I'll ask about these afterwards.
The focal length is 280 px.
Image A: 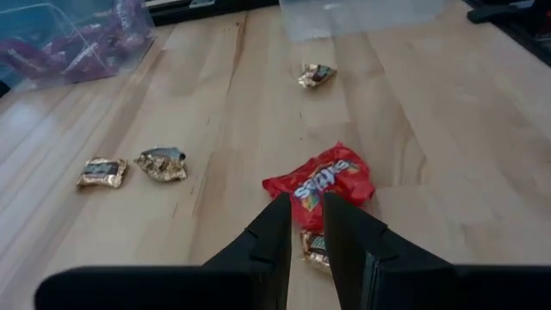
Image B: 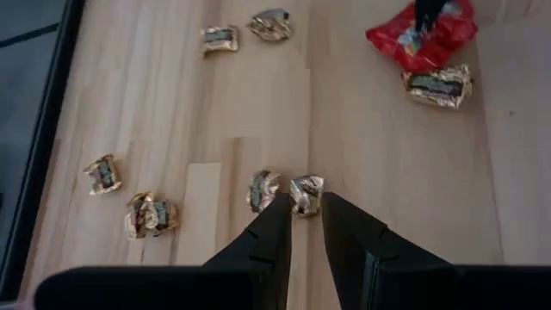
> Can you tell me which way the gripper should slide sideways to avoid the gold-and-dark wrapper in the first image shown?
Right
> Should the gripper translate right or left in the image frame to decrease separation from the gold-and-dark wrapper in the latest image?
Right
